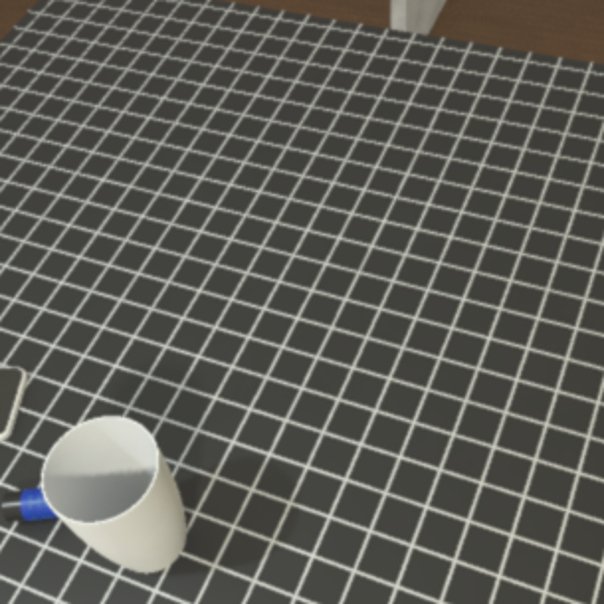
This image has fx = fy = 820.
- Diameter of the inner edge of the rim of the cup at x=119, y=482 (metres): 0.080
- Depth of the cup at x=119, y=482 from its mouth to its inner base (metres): 0.128
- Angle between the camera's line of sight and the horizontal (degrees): 51
